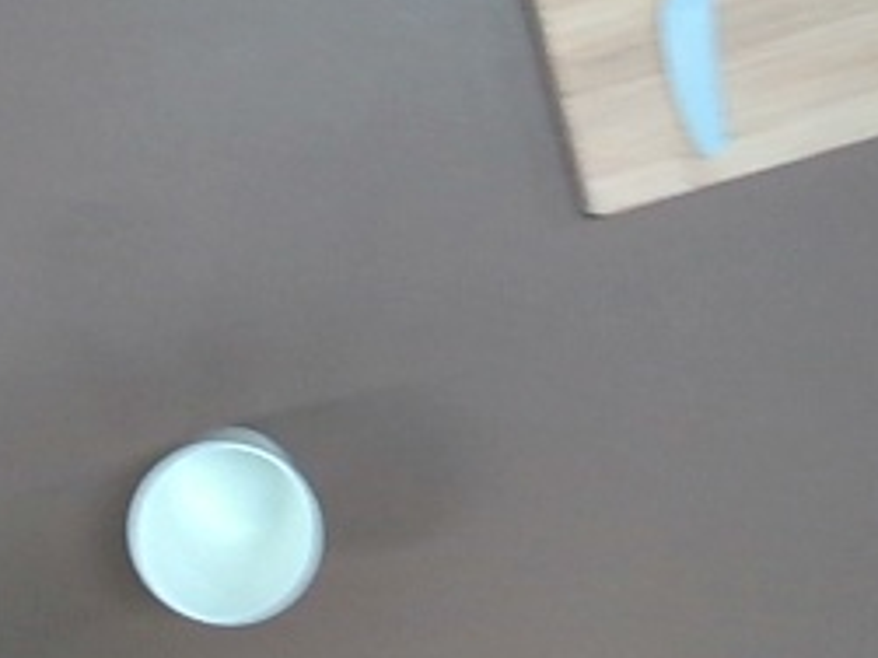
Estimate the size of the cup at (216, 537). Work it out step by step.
Actual size ≈ 7.9 cm
Endpoints: (140, 576), (312, 490)
Apparent size = sqrt((312 - 140)^2 + (576 - 490)^2) = 192 px
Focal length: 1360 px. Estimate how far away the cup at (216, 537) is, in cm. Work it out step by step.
Distance from the camera = focal length * actual size / apparent size = 1360 * 7.9 / 192 = 56.0 cm
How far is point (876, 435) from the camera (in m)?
0.63
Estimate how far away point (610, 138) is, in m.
0.60
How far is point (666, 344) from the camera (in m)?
0.62
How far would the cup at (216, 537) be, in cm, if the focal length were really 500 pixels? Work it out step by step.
Distance from the camera = focal length * actual size / apparent size = 500 * 7.9 / 192 = 20.6 cm
